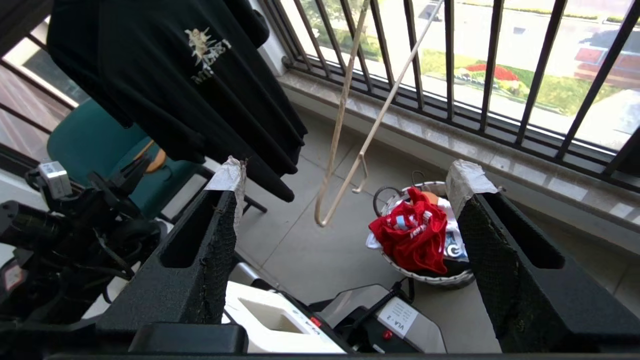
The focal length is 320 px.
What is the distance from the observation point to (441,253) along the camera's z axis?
991 mm

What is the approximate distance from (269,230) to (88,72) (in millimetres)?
1160

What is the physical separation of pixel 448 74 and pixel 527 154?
39.6cm

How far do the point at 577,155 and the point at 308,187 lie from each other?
113.2 cm

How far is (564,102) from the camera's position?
89.9 cm

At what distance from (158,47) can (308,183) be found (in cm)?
111.9

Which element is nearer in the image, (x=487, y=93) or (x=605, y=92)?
(x=605, y=92)

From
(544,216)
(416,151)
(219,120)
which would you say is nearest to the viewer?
(219,120)

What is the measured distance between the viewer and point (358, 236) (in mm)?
1499

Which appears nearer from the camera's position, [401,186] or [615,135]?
[615,135]

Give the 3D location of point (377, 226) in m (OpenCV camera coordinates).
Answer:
(0.190, 0.157, 1.109)

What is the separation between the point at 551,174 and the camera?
1057mm

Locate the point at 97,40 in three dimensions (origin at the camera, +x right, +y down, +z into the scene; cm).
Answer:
(-44.7, -27.9, 63.9)

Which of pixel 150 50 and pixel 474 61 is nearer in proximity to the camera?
pixel 150 50

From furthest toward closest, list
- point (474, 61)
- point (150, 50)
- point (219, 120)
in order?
point (474, 61) > point (219, 120) > point (150, 50)

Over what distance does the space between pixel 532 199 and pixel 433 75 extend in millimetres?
569

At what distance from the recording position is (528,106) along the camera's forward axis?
93.6 cm

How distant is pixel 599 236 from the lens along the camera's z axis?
1093 mm

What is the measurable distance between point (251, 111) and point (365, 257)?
33.53 inches

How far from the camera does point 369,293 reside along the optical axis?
3.676ft

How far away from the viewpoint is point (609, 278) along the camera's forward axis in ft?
3.59

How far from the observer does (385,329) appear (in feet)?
3.46

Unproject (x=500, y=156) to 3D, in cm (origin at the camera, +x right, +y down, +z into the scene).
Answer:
(63.1, -8.4, 114.4)
